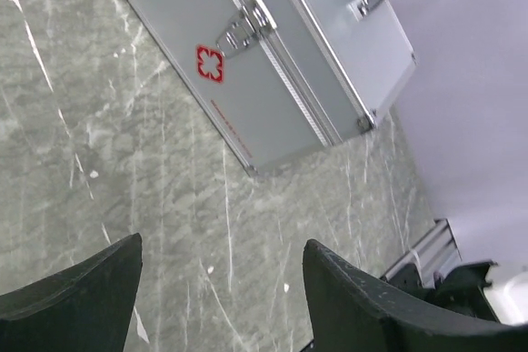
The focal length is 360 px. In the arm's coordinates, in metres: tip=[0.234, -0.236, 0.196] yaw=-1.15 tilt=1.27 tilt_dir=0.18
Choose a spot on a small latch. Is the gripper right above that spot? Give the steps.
Small latch: at (252, 23)
Going straight down, the gripper lands at: (89, 276)
Gap right in the image: about 0.064 m
Gap up in the image: about 0.200 m
Image right, in the arm's axes = (cos(yaw), sin(yaw)) = (cos(-1.15), sin(-1.15)) = (0.408, -0.913)
Image up, in the arm's axes = (-sin(yaw), cos(yaw)) = (0.913, 0.408)
Move = gap right * image right + gap up * image up = 0.064 * (0.408, -0.913) + 0.200 * (0.913, 0.408) = (0.209, 0.023) m
New position = tip + move = (0.234, -0.236) + (0.209, 0.023) = (0.443, -0.213) m
Length of the move = sqrt(0.209^2 + 0.023^2) = 0.210 m
Lined up (within 0.02 m)? 0.210 >= 0.02, so no
